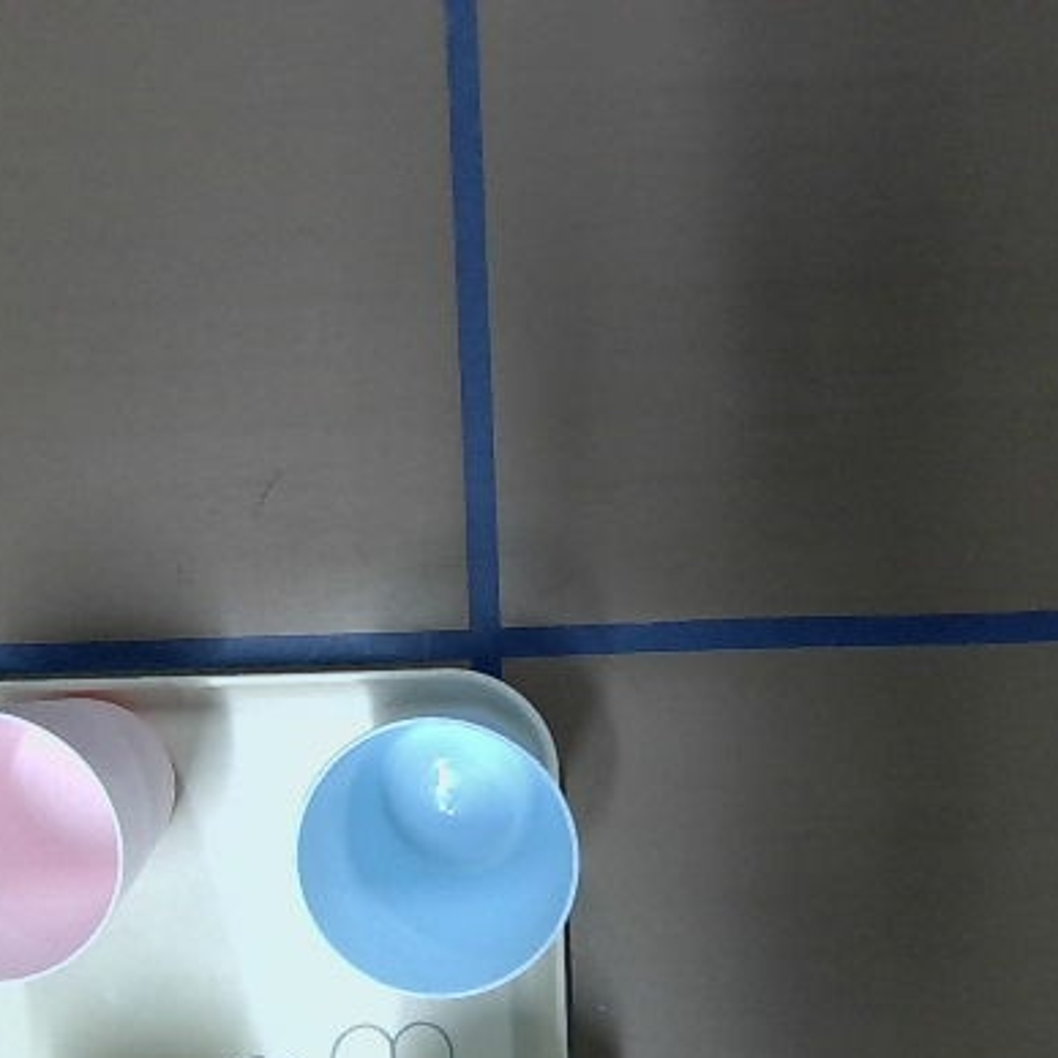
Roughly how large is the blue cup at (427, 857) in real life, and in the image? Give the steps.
Physical size: about 7.7 cm
Endpoints: (298, 857), (576, 857)
Size in the image = 576 - 298 = 278 px
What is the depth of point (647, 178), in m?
0.39
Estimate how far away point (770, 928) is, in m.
0.42
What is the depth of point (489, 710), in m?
0.41
